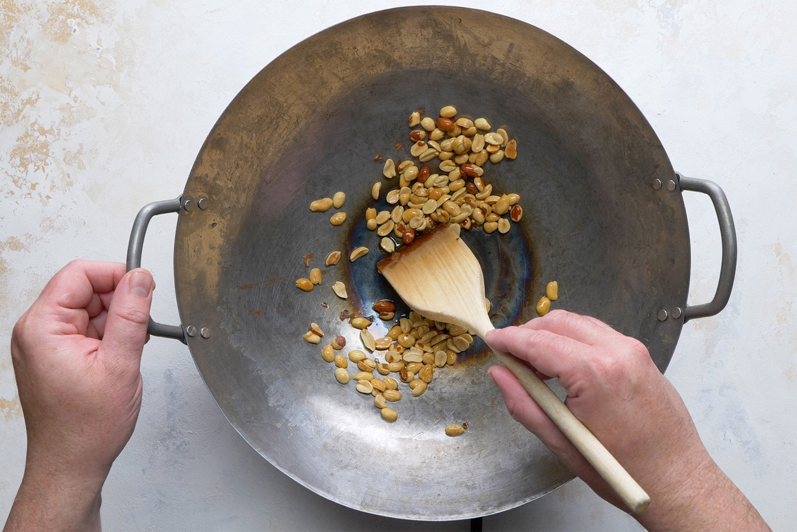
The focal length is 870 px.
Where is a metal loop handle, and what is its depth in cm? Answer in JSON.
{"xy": [726, 247], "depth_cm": 58.2}
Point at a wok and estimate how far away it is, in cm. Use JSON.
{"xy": [333, 150], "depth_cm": 65.7}
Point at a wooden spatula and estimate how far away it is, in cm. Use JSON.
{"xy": [475, 319], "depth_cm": 62.9}
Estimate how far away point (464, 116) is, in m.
0.659
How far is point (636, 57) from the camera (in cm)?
70.4
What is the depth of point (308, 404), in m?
0.646
